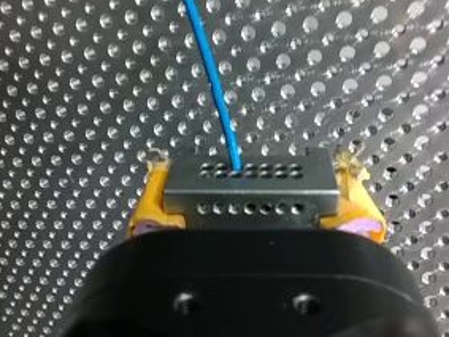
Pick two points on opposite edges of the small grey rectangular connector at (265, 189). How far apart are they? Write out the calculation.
True size ≈ 4.3 cm
Edges: (164, 193), (336, 187)
Size in the image = √((336 - 164)² + (193 - 187)²) = 172 px
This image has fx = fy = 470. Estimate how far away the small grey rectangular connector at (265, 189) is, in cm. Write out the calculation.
Depth = focal length × true size / size in the image = 470 × 4.3 / 172 = 11.8 cm
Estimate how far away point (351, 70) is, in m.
0.293
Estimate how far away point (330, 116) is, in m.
0.308
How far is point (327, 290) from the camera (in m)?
0.076
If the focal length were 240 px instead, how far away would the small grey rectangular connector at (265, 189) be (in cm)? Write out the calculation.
Depth = focal length × true size / size in the image = 240 × 4.3 / 172 = 6.0 cm
